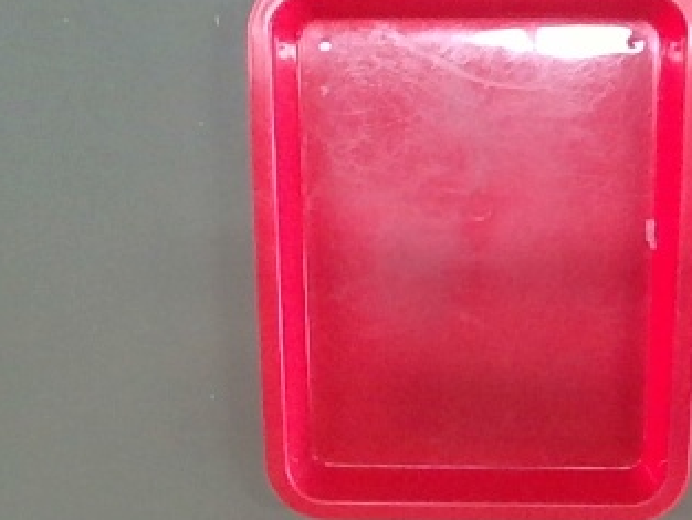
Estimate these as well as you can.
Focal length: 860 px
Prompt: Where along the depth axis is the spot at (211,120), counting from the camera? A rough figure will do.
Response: 549mm.

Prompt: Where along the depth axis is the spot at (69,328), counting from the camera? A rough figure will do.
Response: 591mm.

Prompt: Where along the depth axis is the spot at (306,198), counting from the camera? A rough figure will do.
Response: 547mm.

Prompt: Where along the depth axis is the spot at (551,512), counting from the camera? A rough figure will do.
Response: 523mm.

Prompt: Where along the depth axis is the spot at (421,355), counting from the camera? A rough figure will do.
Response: 552mm.

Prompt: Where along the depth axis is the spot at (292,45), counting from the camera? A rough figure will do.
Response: 524mm.

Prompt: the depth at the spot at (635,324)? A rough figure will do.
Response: 524mm.

